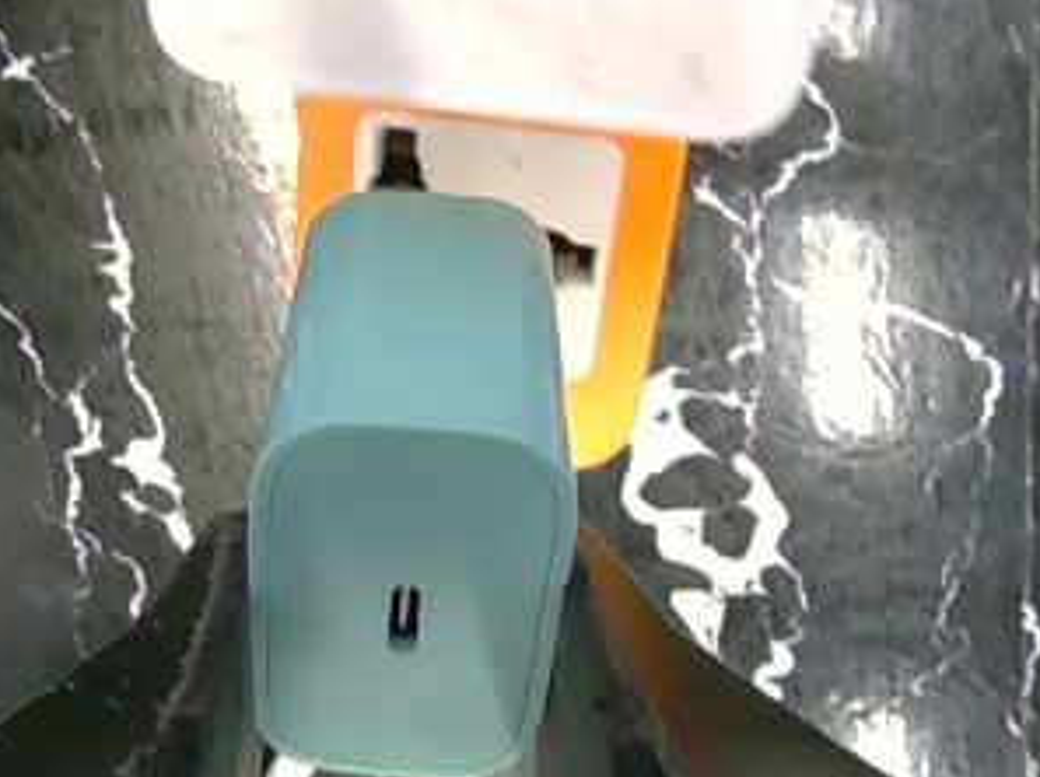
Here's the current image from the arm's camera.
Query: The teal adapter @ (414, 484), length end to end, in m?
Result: 0.057 m.
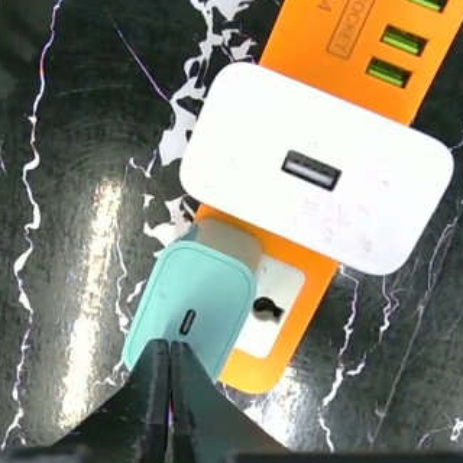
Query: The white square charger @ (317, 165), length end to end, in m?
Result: 0.054 m.
